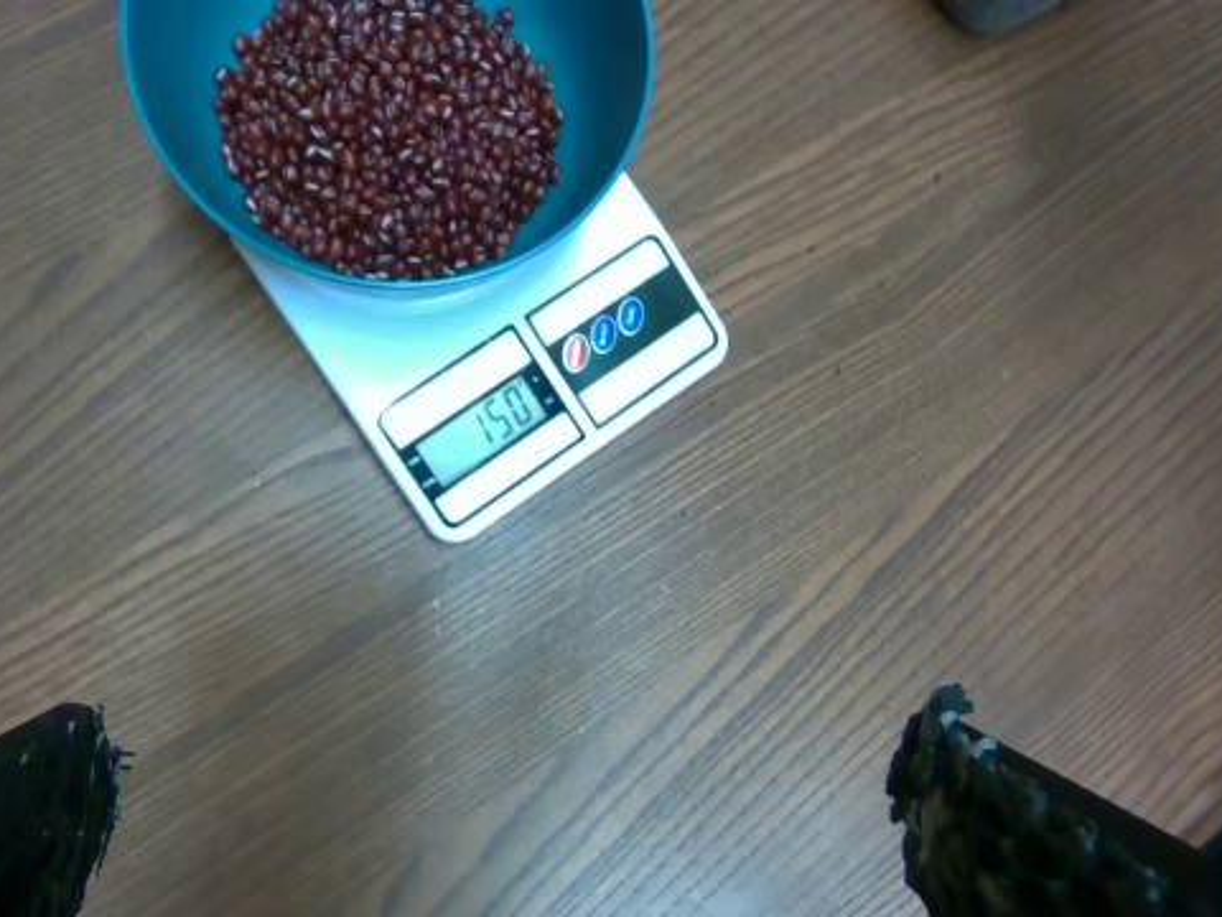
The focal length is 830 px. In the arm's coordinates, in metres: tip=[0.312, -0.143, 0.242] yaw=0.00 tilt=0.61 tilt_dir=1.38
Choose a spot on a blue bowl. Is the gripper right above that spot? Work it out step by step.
Blue bowl: pixel (591, 75)
Going straight down, the gripper lands at: (434, 625)
Error right in the picture ≈ 0.050 m
Error up in the picture ≈ 0.204 m
Picture right, in the arm's axes = (cos(yaw), sin(yaw)) = (cos(0.00), sin(0.00)) = (1.000, 0.000)
Picture up, in the arm's axes = (-sin(yaw), cos(yaw)) = (0.000, 1.000)
Move = error right × picture right + error up × picture up = 0.050 × (1.000, 0.000) + 0.204 × (0.000, 1.000) = (0.050, 0.204) m
Target = tip + move = (0.312, -0.143) + (0.050, 0.204) = (0.362, 0.061) m
Distance to move = √(0.050² + 0.204²) = 0.210 m
Lined up (within 0.02 m)? 0.210 ≥ 0.02, so no
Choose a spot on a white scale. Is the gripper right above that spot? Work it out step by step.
White scale: pixel (500, 373)
Going straight down, the gripper lands at: (434, 625)
Error right in the picture ≈ 0.023 m
Error up in the picture ≈ 0.102 m
Picture right, in the arm's axes = (cos(yaw), sin(yaw)) = (cos(0.00), sin(0.00)) = (1.000, 0.000)
Picture up, in the arm's axes = (-sin(yaw), cos(yaw)) = (0.000, 1.000)
Move = error right × picture right + error up × picture up = 0.023 × (1.000, 0.000) + 0.102 × (0.000, 1.000) = (0.023, 0.102) m
Target = tip + move = (0.312, -0.143) + (0.023, 0.102) = (0.335, -0.041) m
Distance to move = √(0.023² + 0.102²) = 0.105 m
Lined up (within 0.02 m)? 0.105 ≥ 0.02, so no
